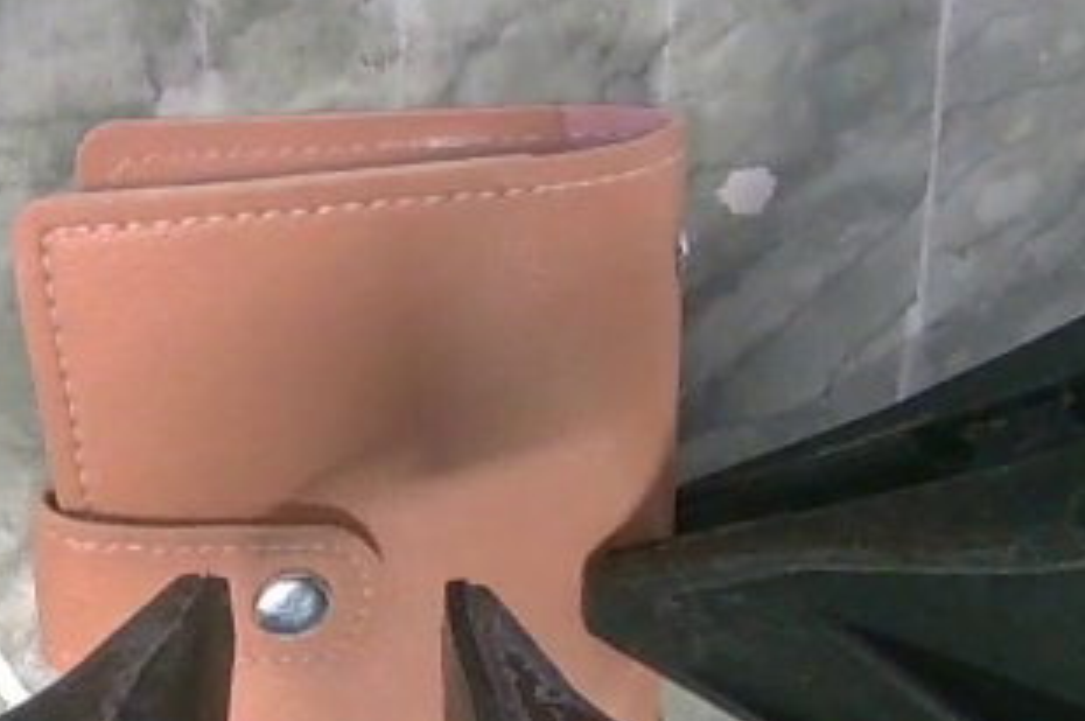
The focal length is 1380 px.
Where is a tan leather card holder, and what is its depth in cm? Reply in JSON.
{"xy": [358, 358], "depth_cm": 15.9}
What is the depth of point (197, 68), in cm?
16.0
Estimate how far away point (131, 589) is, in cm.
16.4
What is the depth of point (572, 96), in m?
0.171
